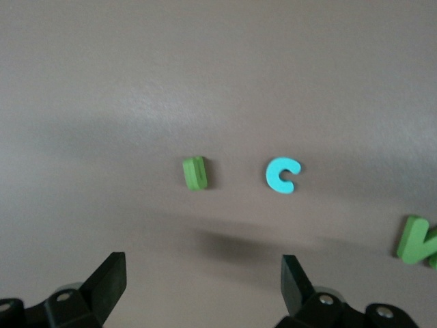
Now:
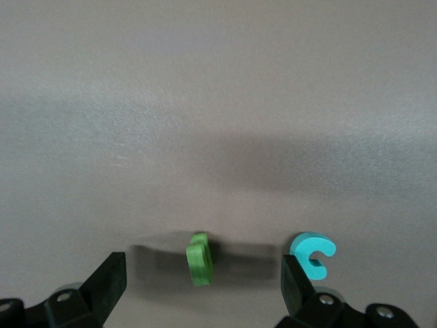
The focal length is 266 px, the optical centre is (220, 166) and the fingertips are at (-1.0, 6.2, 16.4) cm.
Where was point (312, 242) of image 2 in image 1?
[280, 161]
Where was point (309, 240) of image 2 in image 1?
[277, 159]
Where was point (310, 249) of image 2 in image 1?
[278, 167]
